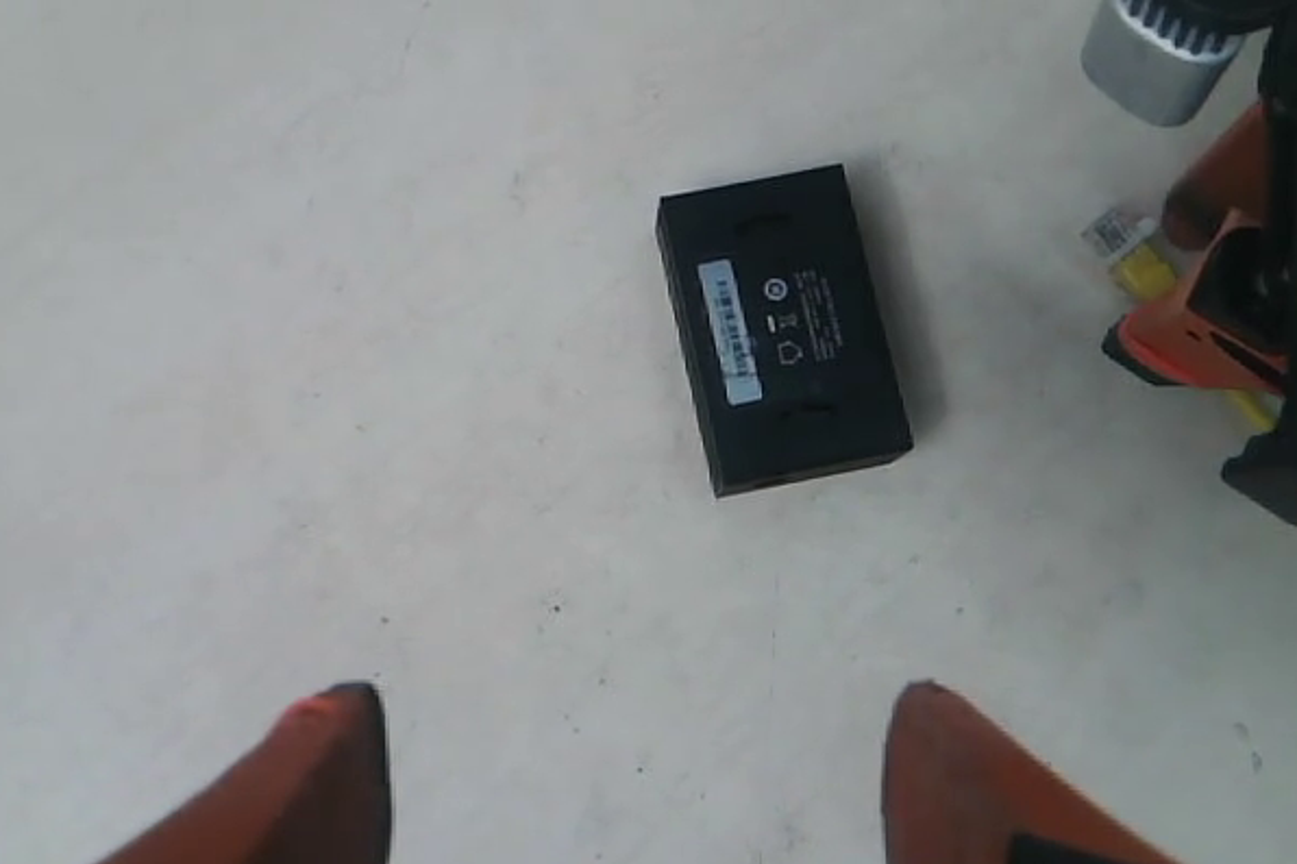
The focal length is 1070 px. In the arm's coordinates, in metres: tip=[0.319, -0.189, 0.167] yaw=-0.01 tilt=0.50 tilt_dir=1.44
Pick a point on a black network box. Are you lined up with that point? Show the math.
Black network box: at (791, 368)
Going straight down, the gripper lands at: (595, 675)
Error right in the image ≈ 0.051 m
Error up in the image ≈ 0.082 m
Image right, in the arm's axes = (cos(yaw), sin(yaw)) = (cos(-0.01), sin(-0.01)) = (1.000, -0.010)
Image up, in the arm's axes = (-sin(yaw), cos(yaw)) = (0.010, 1.000)
Move = error right × image right + error up × image up = 0.051 × (1.000, -0.010) + 0.082 × (0.010, 1.000) = (0.052, 0.081) m
Goal = tip + move = (0.319, -0.189) + (0.052, 0.081) = (0.371, -0.108) m
Distance to move = √(0.052² + 0.081²) = 0.096 m
Lined up (within 0.02 m)? 0.096 ≥ 0.02, so no
